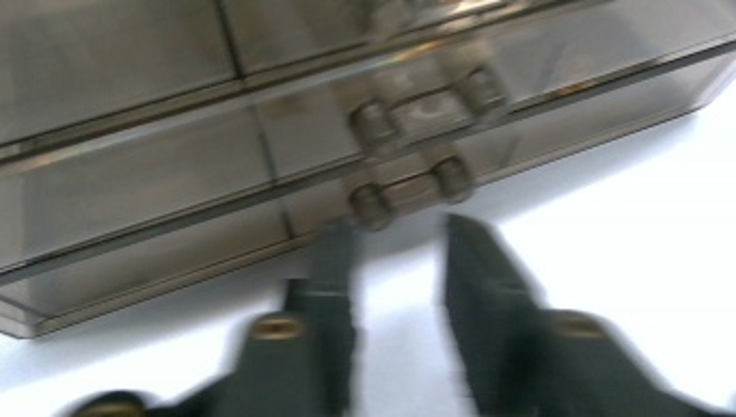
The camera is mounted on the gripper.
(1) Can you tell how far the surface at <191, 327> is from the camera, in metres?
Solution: 0.132m
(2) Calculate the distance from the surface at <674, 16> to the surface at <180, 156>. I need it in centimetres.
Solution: 12.0cm
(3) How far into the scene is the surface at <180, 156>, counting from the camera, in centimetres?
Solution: 9.1cm
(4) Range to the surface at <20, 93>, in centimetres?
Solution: 6.8cm
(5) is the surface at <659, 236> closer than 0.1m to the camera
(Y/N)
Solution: N
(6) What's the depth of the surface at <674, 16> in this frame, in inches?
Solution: 4.6in
